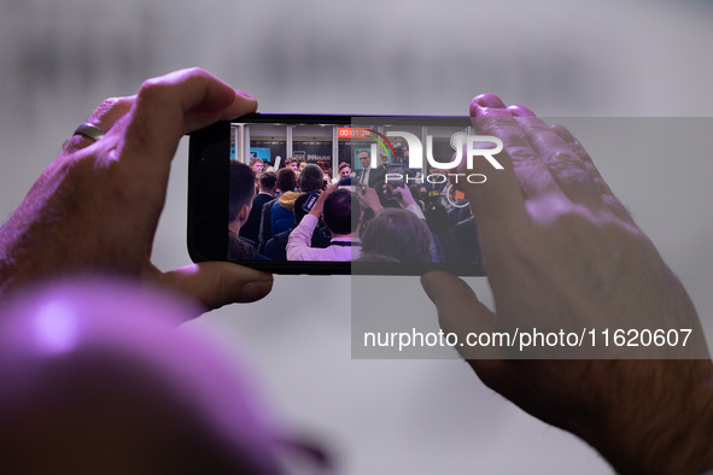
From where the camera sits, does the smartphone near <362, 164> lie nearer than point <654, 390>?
Nope.
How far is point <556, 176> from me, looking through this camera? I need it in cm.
28.6 cm.
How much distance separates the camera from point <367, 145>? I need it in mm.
319 mm.
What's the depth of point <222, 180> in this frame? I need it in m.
0.305 m.
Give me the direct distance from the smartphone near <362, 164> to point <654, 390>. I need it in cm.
15.5 cm.
